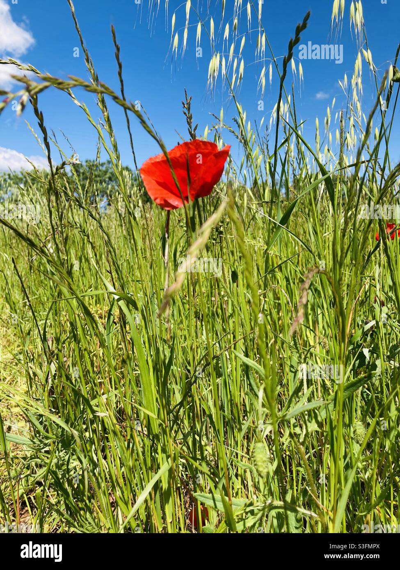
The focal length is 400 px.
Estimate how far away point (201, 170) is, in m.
0.320
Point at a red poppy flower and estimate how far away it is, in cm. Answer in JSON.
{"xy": [179, 160], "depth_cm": 33.1}
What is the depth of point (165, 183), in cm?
34.2
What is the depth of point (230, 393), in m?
0.420
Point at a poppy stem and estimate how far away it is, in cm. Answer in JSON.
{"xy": [167, 272], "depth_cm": 27.5}
